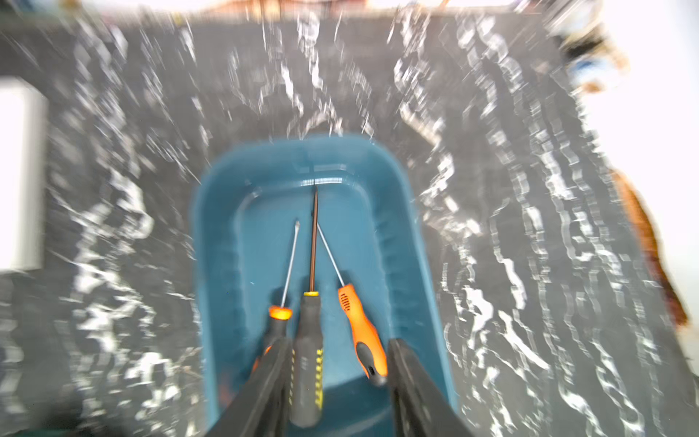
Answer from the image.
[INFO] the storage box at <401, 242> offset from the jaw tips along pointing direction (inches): 5
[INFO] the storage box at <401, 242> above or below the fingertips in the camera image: above
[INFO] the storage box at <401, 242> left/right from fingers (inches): 2 right
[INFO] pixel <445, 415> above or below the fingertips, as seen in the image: below
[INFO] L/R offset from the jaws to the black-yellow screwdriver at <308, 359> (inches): 1 left
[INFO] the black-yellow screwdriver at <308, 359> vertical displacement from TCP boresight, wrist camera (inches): 4 down
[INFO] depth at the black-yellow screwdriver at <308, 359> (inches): 8
